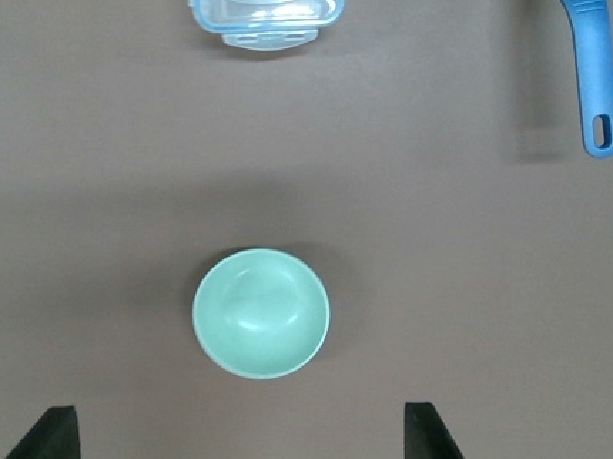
How far from the camera would you say the green bowl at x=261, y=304 is? I need it in centimetres. Leave out the unit.

58.9

